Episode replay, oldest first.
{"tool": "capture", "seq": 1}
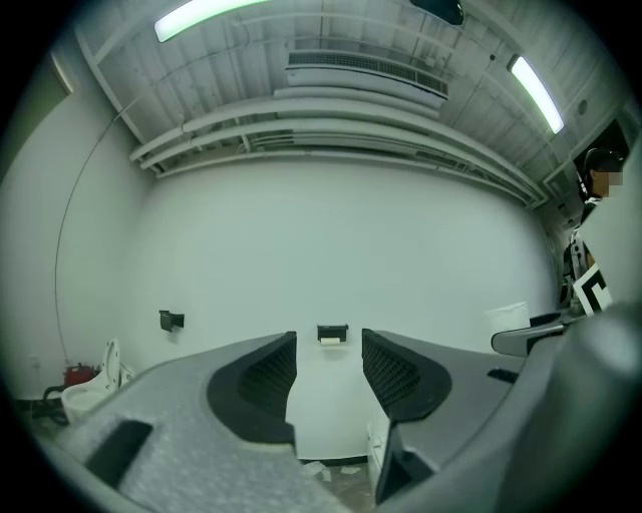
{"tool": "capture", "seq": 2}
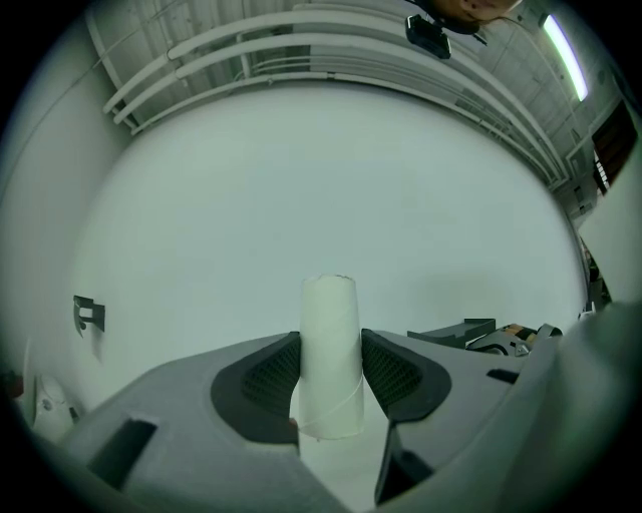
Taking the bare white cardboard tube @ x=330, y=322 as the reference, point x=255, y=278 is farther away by 17.9 cm.
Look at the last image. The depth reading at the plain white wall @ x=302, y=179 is 36.1 cm.
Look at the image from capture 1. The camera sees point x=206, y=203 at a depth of 110.7 cm.
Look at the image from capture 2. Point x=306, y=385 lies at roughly 9.5 cm from the camera.
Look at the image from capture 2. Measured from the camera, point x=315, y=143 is 41.7 cm away.
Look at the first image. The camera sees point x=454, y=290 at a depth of 96.0 cm.
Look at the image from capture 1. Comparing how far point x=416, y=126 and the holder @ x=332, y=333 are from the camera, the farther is point x=416, y=126.
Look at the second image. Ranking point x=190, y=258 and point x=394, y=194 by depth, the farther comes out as point x=394, y=194.
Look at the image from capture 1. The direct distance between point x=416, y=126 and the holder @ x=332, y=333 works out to 185.1 cm.
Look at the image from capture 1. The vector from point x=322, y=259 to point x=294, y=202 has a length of 51.4 cm.
